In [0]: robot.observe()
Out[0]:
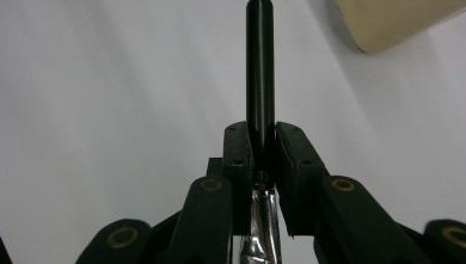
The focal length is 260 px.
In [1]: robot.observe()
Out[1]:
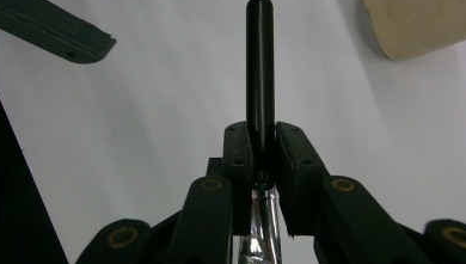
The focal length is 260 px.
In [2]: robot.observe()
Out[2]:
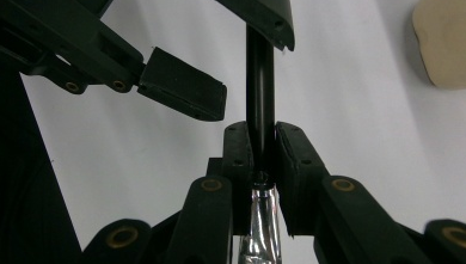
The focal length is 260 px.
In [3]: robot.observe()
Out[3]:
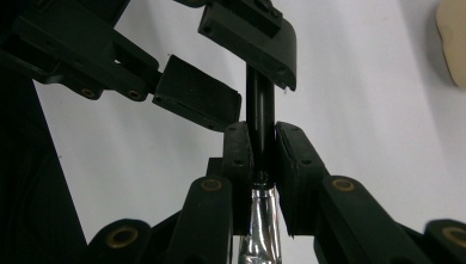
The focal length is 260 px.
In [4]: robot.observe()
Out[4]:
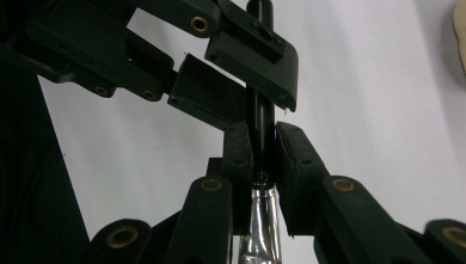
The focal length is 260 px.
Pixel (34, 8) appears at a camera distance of 0.09 m.
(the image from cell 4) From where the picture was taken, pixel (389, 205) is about 0.20 m away.
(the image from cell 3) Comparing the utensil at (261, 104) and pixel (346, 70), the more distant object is pixel (346, 70).
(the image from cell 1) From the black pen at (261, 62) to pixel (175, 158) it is 0.15 m.
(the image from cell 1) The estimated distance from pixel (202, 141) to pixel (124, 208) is 0.08 m.
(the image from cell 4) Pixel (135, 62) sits 0.11 m from the camera.
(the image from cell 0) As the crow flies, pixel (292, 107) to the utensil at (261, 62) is 0.14 m.
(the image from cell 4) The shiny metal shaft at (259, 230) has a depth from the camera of 0.09 m.
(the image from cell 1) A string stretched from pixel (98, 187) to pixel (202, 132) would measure 0.10 m.
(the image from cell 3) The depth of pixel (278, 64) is 0.08 m.
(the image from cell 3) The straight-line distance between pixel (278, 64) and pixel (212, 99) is 0.05 m.
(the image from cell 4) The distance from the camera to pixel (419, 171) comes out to 0.20 m.
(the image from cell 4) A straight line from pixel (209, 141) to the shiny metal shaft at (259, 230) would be 0.12 m long.
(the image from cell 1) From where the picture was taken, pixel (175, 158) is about 0.22 m away.
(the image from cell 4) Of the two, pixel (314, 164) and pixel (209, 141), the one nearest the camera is pixel (314, 164).
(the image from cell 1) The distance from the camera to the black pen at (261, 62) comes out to 0.09 m.
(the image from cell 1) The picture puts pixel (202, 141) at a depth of 0.22 m.
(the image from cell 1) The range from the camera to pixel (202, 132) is 0.22 m.
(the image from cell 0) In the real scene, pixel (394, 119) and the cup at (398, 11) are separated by 0.10 m, point to point.
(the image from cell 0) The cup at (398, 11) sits 0.16 m from the camera.
